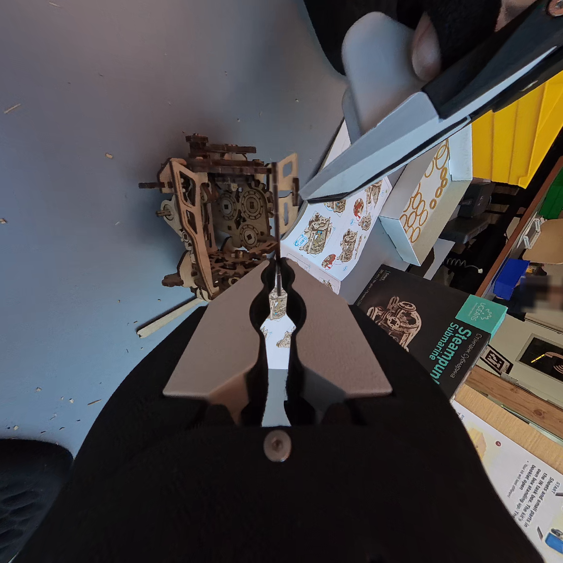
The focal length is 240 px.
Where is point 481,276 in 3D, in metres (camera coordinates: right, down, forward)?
(1.323, -0.032, 1.559)

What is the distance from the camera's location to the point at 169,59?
13.9 centimetres

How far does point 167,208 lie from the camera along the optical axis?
13.9 centimetres

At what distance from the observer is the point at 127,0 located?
0.396 feet

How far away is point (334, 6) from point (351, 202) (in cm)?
16.0

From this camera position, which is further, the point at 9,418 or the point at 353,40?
the point at 9,418

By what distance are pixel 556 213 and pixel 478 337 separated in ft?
7.186

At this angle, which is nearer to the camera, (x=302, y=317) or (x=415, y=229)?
(x=302, y=317)

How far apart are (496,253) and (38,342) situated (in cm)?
213.8

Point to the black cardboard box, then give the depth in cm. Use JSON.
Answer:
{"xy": [426, 329], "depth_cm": 32.4}

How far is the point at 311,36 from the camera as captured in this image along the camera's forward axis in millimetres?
186

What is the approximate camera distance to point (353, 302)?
0.401m

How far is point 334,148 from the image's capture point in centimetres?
23.8

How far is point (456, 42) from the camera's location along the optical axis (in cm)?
8.8

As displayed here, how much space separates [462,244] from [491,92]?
269.1cm

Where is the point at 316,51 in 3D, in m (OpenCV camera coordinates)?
(0.028, -0.187, 0.193)

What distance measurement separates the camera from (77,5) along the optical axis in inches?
4.39

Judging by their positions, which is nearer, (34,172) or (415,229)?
(34,172)
